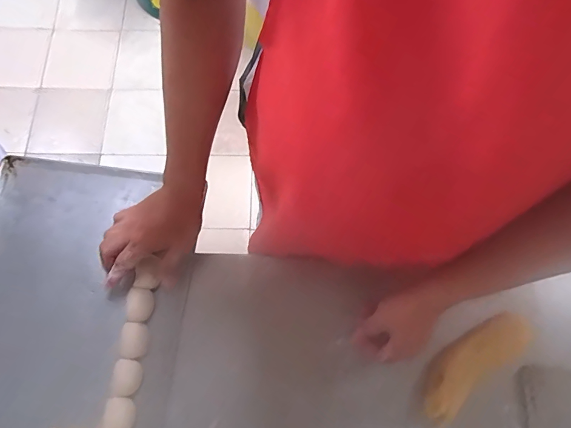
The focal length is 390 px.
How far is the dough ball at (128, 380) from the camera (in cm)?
52.1
